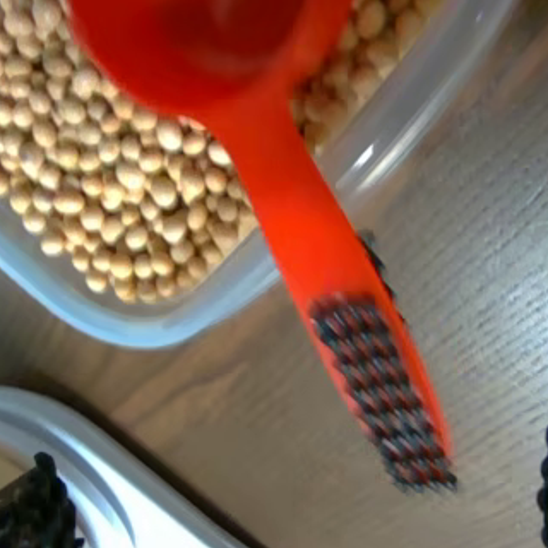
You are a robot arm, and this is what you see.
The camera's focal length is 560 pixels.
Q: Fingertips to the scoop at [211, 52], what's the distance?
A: 93 millimeters
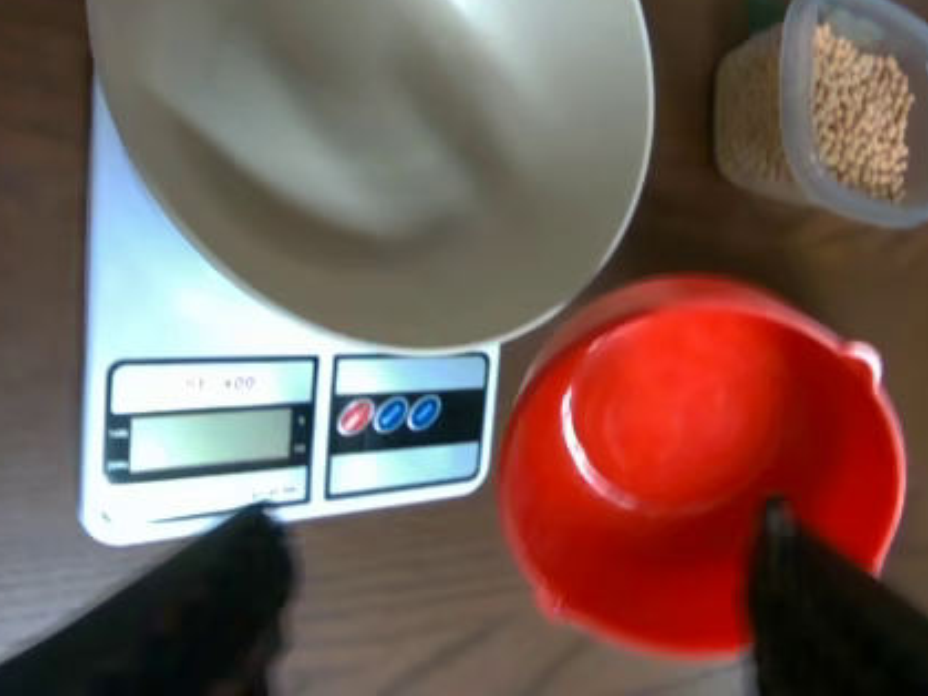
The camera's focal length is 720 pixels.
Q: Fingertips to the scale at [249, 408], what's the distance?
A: 181 millimeters
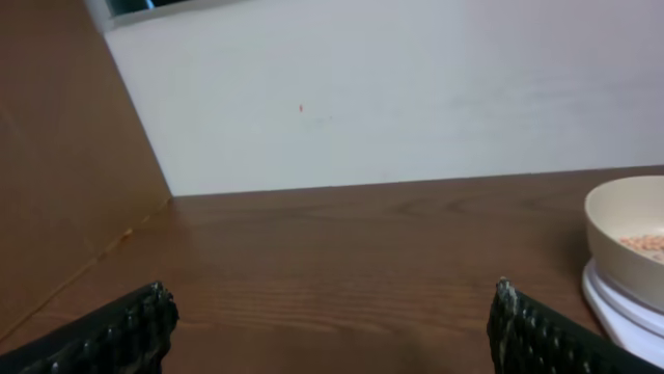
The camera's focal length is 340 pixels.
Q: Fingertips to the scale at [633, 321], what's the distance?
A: 345 millimeters
